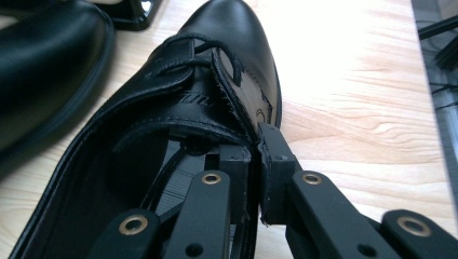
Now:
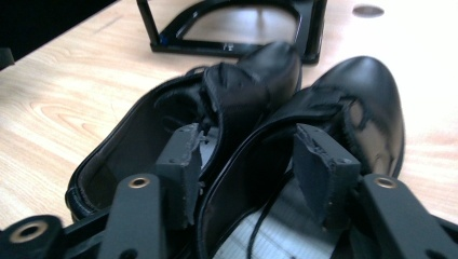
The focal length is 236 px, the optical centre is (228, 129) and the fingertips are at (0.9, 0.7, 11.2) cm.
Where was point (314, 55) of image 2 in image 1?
[142, 16]
